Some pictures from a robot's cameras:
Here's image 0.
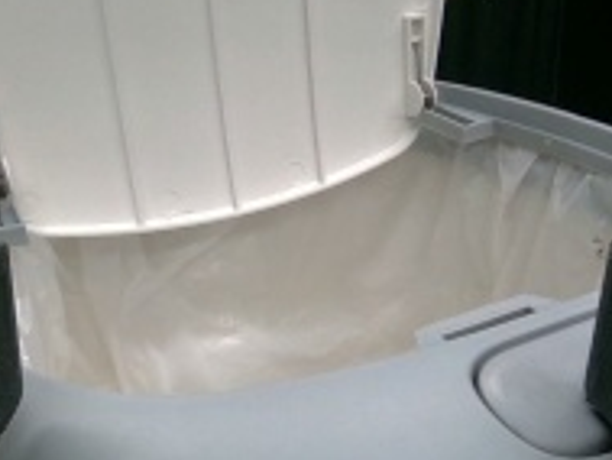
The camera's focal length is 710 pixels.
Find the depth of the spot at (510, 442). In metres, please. 0.101 meters
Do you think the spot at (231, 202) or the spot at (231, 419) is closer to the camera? The spot at (231, 419)
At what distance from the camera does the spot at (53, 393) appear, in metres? 0.097 meters
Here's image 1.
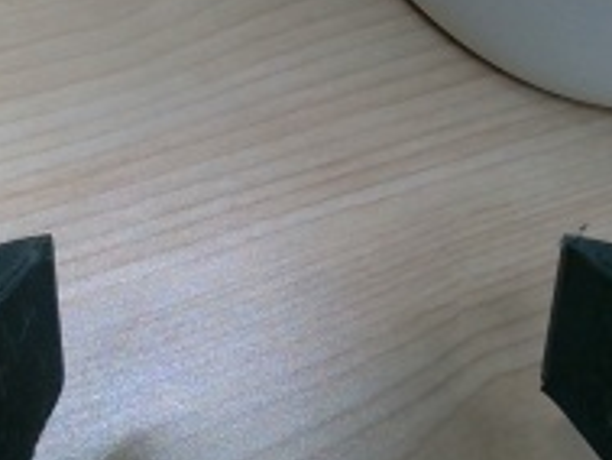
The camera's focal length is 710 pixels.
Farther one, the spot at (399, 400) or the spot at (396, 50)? The spot at (396, 50)
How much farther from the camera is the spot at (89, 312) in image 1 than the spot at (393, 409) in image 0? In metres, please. 0.021 meters
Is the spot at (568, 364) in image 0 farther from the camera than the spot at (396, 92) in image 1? No
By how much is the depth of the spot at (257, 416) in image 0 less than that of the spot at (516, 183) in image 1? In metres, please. 0.042 meters
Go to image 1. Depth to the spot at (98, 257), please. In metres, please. 0.132 meters
